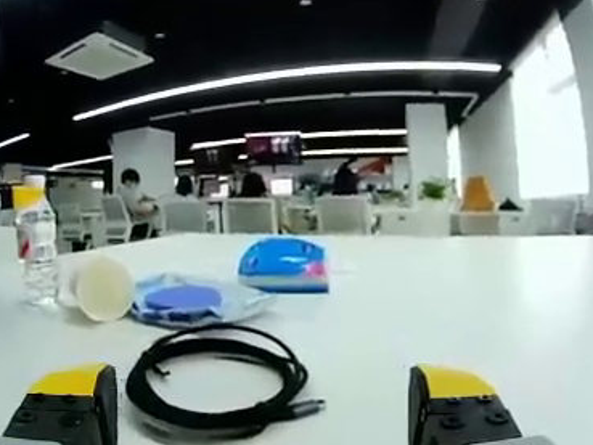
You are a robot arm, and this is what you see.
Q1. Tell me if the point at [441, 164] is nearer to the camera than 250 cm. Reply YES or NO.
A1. NO

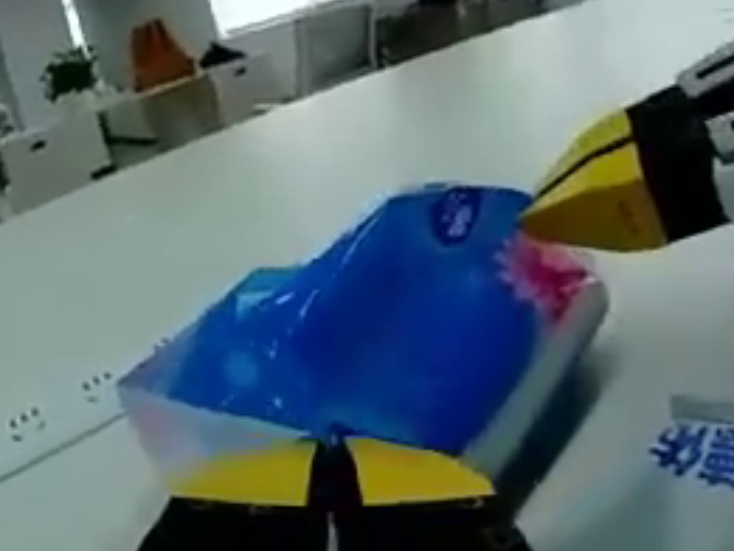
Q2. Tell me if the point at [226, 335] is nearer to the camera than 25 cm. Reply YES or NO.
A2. YES

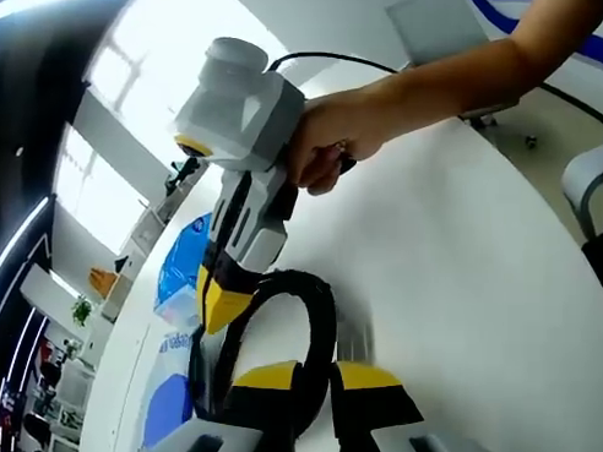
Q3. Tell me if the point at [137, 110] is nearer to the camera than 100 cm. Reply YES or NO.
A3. NO

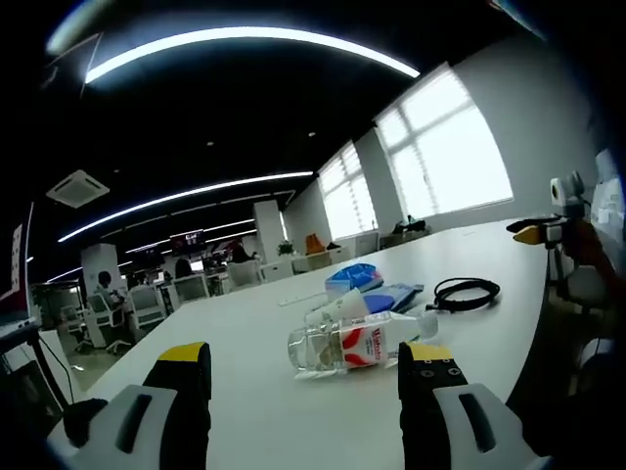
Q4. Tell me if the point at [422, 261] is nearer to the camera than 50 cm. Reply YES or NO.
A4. NO

